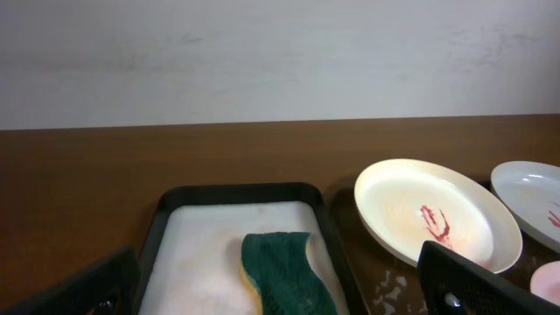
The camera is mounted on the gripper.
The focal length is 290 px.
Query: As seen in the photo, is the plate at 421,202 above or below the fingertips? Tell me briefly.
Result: The plate at 421,202 appears above the fingertips in the photo.
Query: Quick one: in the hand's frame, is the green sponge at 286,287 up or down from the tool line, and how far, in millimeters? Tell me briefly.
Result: Move the gripper 132 mm down.
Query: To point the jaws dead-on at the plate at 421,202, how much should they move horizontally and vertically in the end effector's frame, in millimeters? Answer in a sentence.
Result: Move the gripper 190 mm to the right and 149 mm down.
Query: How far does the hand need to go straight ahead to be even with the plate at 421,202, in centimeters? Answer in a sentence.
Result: Projected onto the approach axis, the distance from the fingertips to the plate at 421,202 comes to 24.5 cm.
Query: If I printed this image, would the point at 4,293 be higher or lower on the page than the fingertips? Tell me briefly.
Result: In the image, the point at 4,293 appears lower than the fingertips.
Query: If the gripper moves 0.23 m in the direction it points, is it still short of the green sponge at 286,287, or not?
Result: no
